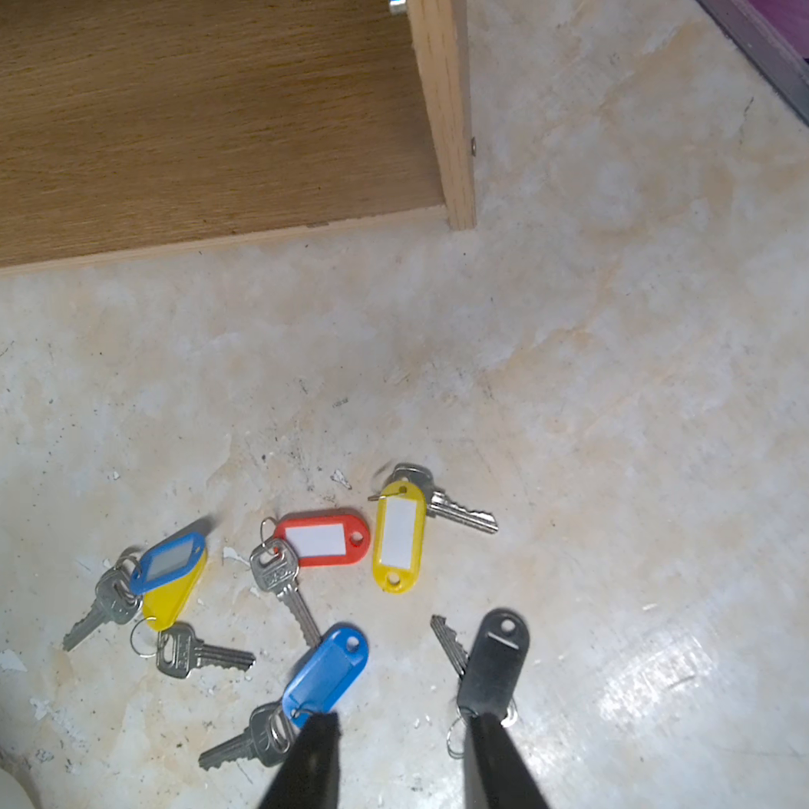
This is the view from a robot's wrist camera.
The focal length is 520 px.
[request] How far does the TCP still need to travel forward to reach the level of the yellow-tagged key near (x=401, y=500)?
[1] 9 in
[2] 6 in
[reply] 2
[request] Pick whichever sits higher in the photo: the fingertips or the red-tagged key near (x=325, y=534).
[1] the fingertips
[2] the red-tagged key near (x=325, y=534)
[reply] 2
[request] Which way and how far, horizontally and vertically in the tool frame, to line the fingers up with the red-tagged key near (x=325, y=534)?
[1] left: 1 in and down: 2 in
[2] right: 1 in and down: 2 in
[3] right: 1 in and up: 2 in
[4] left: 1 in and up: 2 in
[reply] 1
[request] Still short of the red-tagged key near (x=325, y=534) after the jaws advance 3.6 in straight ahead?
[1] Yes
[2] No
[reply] 1
